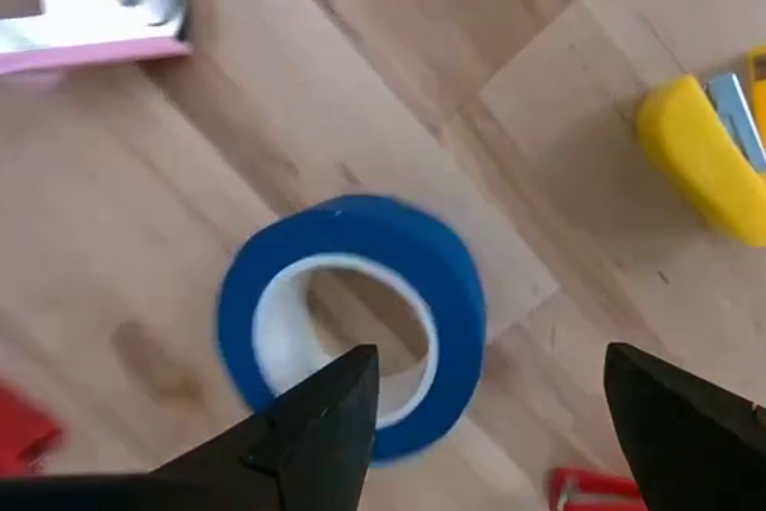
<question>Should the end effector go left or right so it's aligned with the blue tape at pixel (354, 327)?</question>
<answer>Left</answer>
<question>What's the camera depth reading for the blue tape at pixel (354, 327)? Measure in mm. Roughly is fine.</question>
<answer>140 mm</answer>
